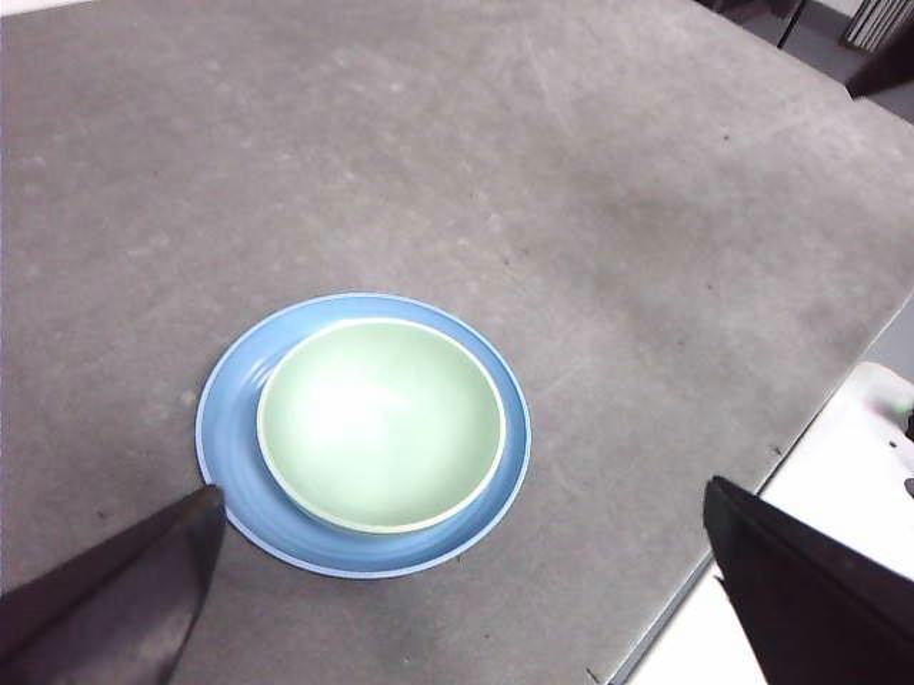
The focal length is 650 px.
- d(the bowl seen at 382,414, the blue plate seen at 264,514): 92 millimetres.
- the blue plate seen at 264,514_width: 199 millimetres.
- the blue plate seen at 264,514 observed depth: 370 millimetres.
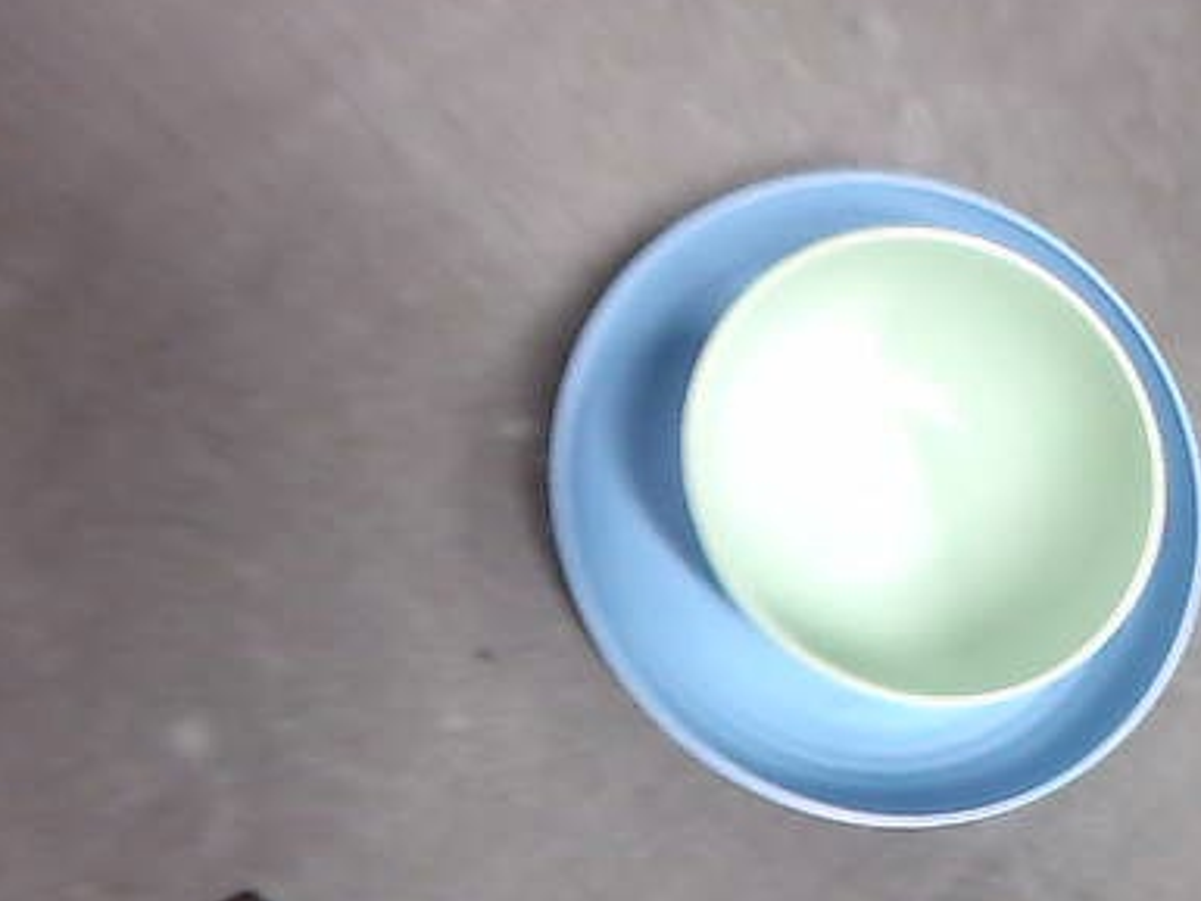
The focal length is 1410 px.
- the blue plate seen at 821,746 observed depth: 417 millimetres.
